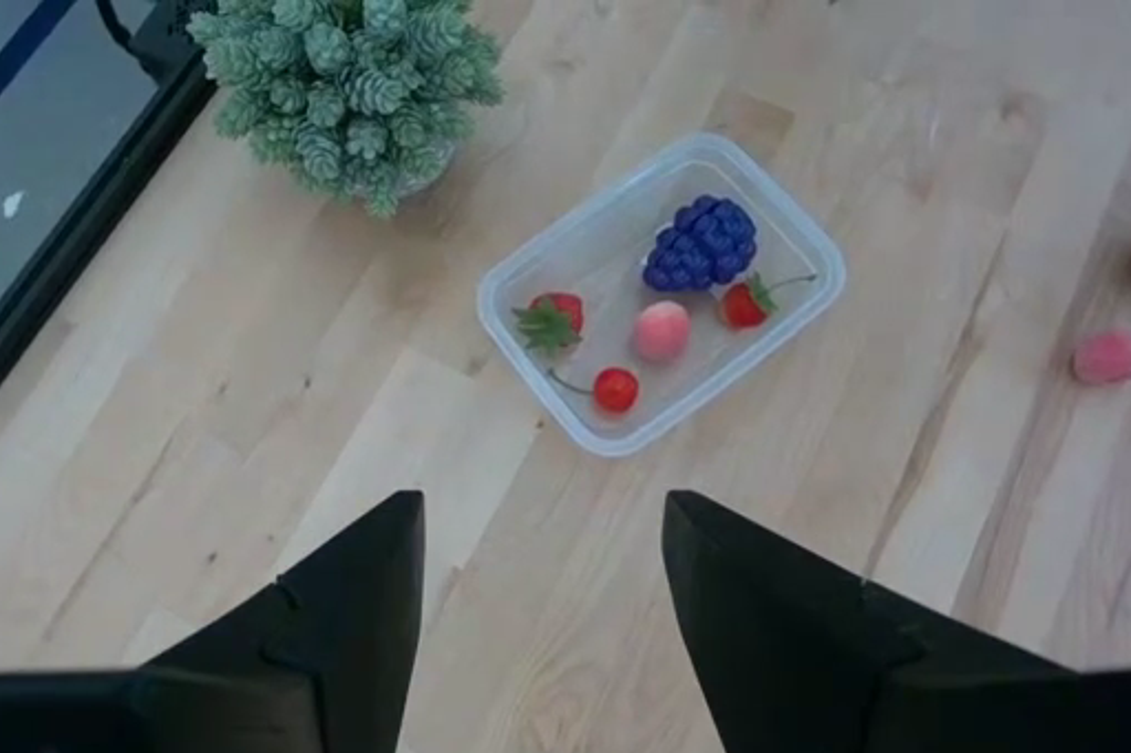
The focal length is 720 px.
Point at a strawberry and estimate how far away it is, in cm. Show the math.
Position in the image: (551, 321)
Edge pixels: (540, 295), (564, 345)
Apparent size = sqrt((564 - 540)**2 + (345 - 295)**2) = 55 px
True size ~ 3.1 cm
Distance = focal length * true size / apparent size = 720 * 3.1 / 55 = 40.6 cm
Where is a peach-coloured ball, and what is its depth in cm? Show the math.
Position in the image: (663, 321)
Edge pixels: (662, 301), (662, 361)
Apparent size = 361 - 301 = 60 px
True size ~ 3.3 cm
Distance = focal length * true size / apparent size = 720 * 3.3 / 60 = 39.6 cm
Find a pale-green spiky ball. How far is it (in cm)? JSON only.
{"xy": [354, 76], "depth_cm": 33.5}
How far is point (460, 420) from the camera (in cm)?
41.2
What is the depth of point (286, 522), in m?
0.402
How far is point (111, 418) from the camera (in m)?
0.423
